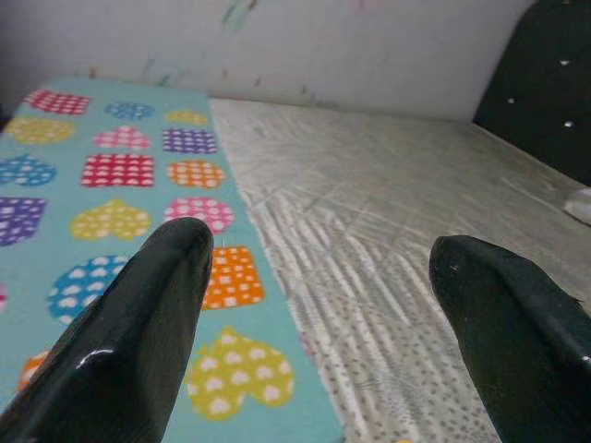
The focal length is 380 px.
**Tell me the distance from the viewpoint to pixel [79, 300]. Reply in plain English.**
It's roughly 49.9 cm from the lens.

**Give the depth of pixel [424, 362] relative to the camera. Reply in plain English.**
Somewhere near 52.5 cm.

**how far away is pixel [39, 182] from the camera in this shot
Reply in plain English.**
Its depth is about 68.4 cm.

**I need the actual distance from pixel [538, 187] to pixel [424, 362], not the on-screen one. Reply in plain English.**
My estimate is 96.5 cm.

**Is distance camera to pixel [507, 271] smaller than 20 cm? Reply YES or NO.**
YES

